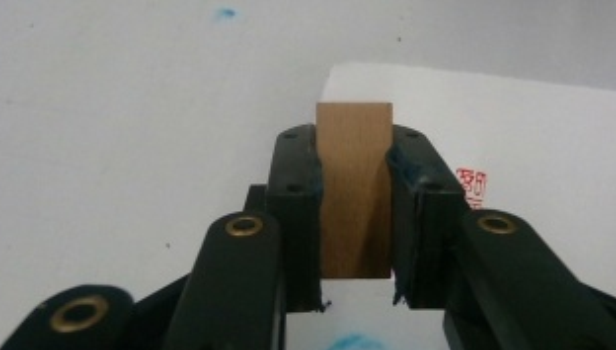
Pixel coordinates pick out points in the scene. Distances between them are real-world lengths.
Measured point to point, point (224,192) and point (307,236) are 14.0 cm apart.
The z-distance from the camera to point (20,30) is 27.8 cm.
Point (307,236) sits 7.5 cm from the camera.
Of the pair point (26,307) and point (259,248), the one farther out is point (26,307).
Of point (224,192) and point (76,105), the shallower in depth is point (224,192).
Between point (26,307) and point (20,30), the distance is 17.5 cm.
